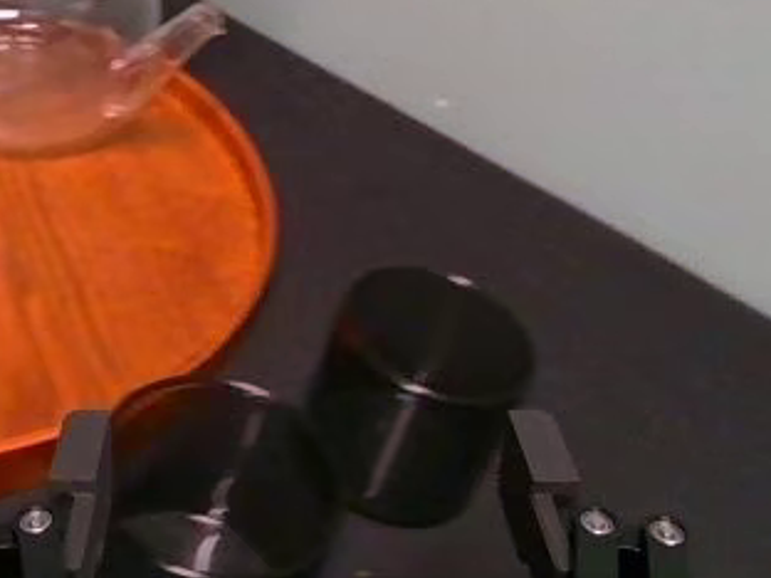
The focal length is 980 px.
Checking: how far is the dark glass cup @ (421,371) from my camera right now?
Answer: 0.359 m
